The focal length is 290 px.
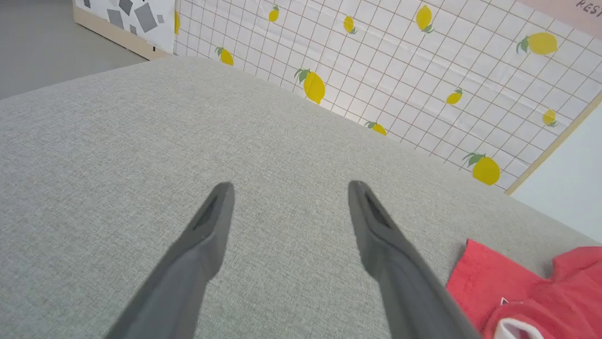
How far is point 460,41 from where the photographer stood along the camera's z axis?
729 mm

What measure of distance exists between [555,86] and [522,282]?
66.7 cm

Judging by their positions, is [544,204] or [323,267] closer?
[323,267]

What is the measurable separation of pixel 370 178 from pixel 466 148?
2.126 ft

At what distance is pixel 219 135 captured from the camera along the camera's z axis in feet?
0.942

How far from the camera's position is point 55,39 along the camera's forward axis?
962mm

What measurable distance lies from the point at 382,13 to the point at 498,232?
2.086 ft

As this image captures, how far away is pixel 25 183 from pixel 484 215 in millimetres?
423

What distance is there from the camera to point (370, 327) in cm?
18.5

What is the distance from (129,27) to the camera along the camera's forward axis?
3.286 feet

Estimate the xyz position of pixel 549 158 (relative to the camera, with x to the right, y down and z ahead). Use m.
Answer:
(0.656, -0.029, 0.803)

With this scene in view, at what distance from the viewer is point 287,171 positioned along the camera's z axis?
0.902 ft

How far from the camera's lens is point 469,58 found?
0.739m

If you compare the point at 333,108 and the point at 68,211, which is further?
the point at 333,108

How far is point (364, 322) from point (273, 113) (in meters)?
0.252

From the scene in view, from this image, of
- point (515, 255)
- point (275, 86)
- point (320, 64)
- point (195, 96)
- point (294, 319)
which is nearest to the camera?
point (294, 319)

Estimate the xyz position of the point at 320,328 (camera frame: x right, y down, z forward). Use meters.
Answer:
(0.011, 0.095, 0.175)

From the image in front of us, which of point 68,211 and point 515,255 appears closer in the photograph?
point 68,211

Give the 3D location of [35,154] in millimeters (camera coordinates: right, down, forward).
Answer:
(-201, -12, 202)

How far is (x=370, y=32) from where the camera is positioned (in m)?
0.782

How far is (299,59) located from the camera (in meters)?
0.875

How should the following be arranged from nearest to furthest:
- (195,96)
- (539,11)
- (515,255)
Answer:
(515,255) < (195,96) < (539,11)

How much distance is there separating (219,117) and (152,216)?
0.149m
